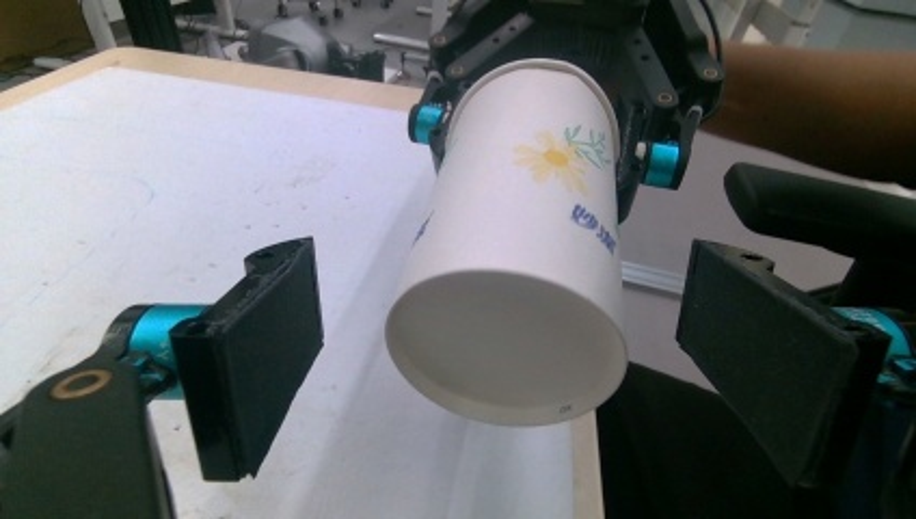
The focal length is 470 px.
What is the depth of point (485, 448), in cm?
22.2
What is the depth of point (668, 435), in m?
0.34
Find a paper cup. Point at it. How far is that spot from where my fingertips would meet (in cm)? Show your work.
Where the fingertips would meet: pixel (498, 290), depth: about 11.4 cm
Paper cup: pixel (504, 336), depth: about 10.4 cm
Forward = object depth - fingertip depth = 10.4 - 11.4 = -1.0 cm
Right of the fingertips: about 0.1 cm
Down from the fingertips: about 1.0 cm
Straight-line distance = sqrt(forward^2 + right^2 + down^2) = sqrt((-1.0)^2 + 0.1^2 + 1.0^2) = 1.4 cm
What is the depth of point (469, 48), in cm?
20.5
